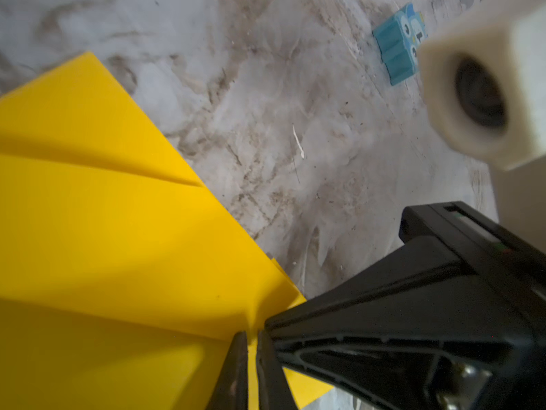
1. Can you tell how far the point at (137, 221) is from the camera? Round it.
0.07 metres.
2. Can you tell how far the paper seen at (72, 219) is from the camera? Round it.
0.06 metres.
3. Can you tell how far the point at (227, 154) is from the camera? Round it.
0.11 metres.
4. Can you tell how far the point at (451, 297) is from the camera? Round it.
0.08 metres.
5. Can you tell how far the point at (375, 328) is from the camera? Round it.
0.08 metres.
